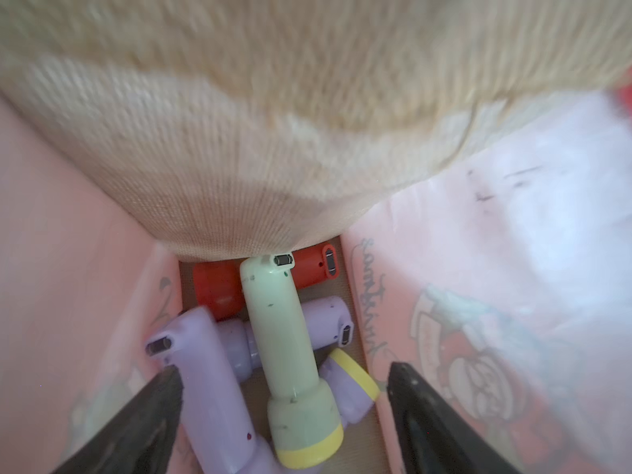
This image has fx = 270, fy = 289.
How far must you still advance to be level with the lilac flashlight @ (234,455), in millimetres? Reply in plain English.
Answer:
Along the tool axis, the lilac flashlight @ (234,455) sits beyond the tool tip by 26 mm.
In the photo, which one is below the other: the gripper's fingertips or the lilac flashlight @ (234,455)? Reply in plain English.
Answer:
In the photo, the lilac flashlight @ (234,455) is below the gripper's fingertips.
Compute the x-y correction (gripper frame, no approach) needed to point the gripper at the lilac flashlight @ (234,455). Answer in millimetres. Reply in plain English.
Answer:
The alignment correction needed for the lilac flashlight @ (234,455) in the gripper's frame is 29 mm to the left and 101 mm down.
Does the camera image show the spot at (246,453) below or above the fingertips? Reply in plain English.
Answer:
The spot at (246,453) appears below the fingertips in the camera image.
